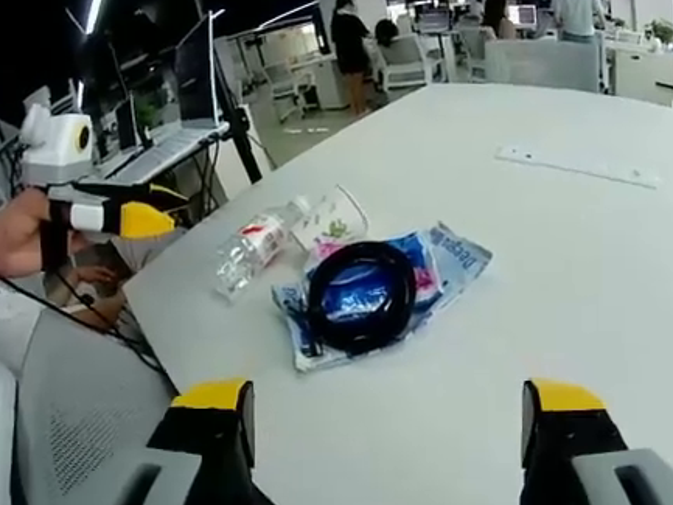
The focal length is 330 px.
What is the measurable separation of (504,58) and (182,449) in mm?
1313

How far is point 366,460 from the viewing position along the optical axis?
20.8 centimetres

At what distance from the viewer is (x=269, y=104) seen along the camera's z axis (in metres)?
4.506

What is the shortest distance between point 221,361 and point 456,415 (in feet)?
0.791

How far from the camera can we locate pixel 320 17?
4784 mm

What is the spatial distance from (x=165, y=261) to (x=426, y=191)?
46.9cm

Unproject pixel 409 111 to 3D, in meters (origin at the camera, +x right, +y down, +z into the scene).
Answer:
(0.199, -0.400, 0.848)

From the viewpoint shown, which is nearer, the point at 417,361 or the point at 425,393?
the point at 425,393

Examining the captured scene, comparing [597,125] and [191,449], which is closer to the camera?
[191,449]

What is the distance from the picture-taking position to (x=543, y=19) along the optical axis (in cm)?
208.2

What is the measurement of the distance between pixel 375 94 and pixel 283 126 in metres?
1.407

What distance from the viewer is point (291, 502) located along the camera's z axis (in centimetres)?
19.3

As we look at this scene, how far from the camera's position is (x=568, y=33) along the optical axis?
164.6cm

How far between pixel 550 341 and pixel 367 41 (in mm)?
3683

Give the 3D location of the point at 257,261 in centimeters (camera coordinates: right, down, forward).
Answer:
(-10.2, 1.2, 41.5)

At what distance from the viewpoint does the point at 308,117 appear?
13.875ft

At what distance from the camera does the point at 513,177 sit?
1.446 ft

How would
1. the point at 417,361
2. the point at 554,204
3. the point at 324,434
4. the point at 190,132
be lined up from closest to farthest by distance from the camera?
the point at 324,434, the point at 417,361, the point at 554,204, the point at 190,132

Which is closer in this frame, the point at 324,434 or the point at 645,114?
the point at 324,434

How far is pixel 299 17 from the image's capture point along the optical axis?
4.751m

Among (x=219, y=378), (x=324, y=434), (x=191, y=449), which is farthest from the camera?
(x=219, y=378)

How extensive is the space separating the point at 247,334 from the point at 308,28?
5740mm

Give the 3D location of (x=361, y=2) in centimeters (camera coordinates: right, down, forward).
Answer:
(27.0, -414.9, 429.0)
